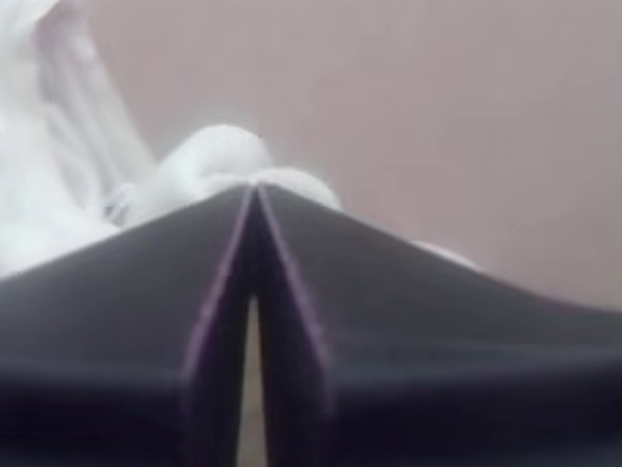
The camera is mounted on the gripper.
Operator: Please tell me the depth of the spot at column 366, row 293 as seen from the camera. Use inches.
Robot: Roughly 2.5 inches.
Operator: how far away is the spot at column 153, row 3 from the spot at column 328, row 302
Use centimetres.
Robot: 27.4 centimetres
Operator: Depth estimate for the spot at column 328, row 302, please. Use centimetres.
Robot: Close to 6.0 centimetres.
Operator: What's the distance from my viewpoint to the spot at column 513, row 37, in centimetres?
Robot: I'd say 27.9 centimetres.
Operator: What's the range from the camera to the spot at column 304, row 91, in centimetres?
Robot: 29.2 centimetres or so.
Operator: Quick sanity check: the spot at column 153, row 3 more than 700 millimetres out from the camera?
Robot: No.
